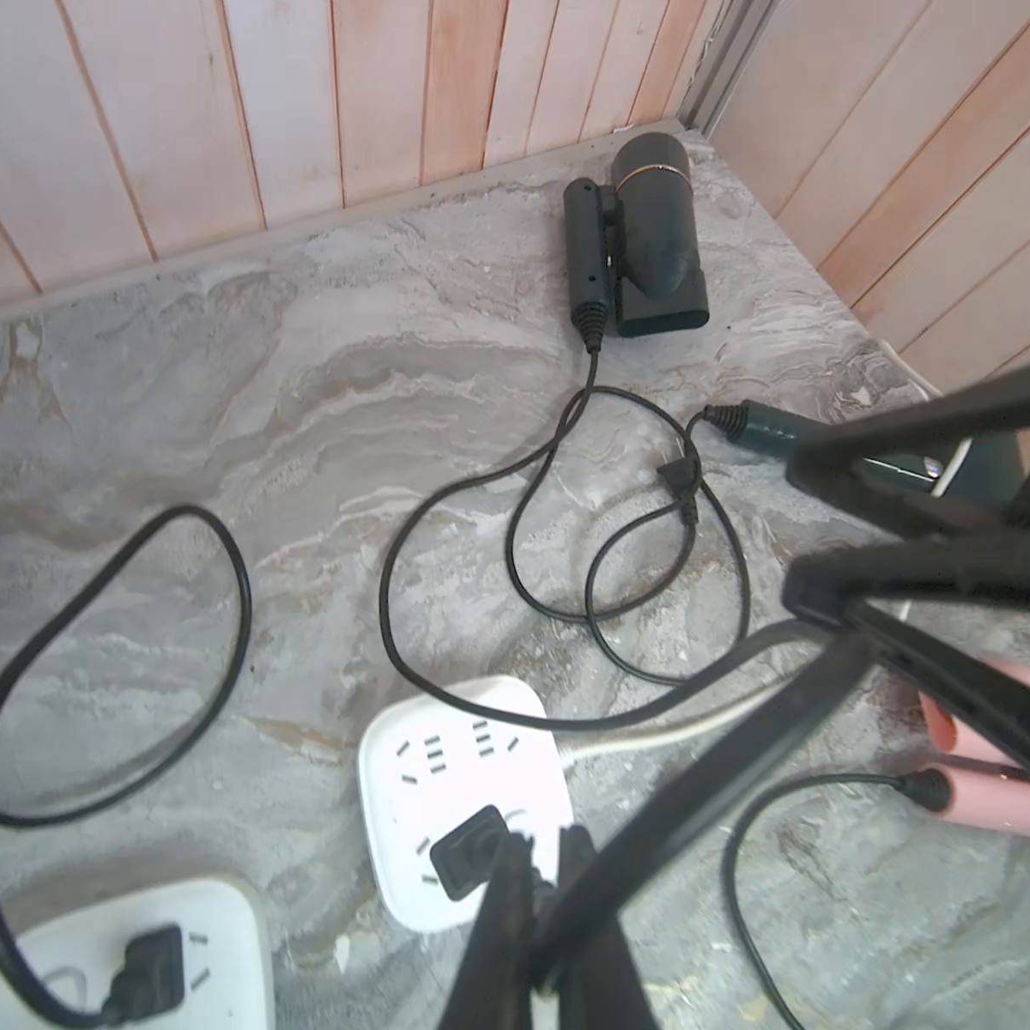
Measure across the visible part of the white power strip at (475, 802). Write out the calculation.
Physical span ≈ 9.5 cm
Edges: (367, 828), (565, 781)
Span in the image = √((565 - 367)² + (828 - 781)²) = 204 px
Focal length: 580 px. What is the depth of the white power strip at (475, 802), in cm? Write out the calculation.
Depth = focal length × physical span / span in the image = 580 × 9.5 / 204 = 27.0 cm
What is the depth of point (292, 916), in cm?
26.6
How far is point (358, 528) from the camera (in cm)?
34.1
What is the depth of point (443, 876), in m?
0.261
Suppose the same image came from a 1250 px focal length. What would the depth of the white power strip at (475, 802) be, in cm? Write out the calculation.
Depth = focal length × physical span / span in the image = 1250 × 9.5 / 204 = 58.2 cm
